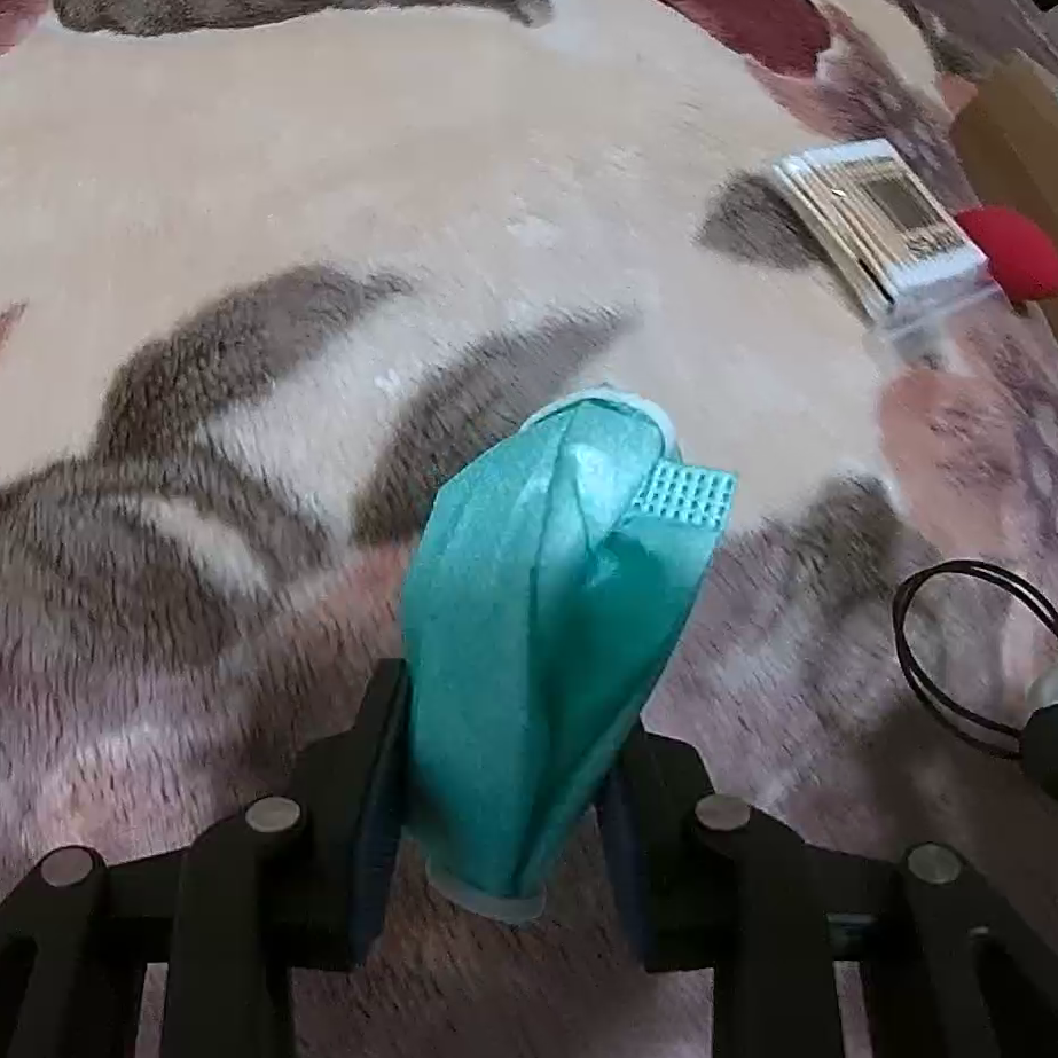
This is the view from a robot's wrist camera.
**Question:** How wide is the teal face mask where the fingers would close on it in centimetres?
**Answer:** 4

**Question:** Along the viewing direction, how far away is the red pompom in centimetres?
**Answer:** 22

**Question:** Quick one: depth of the teal face mask in centimetres?
**Answer:** 9

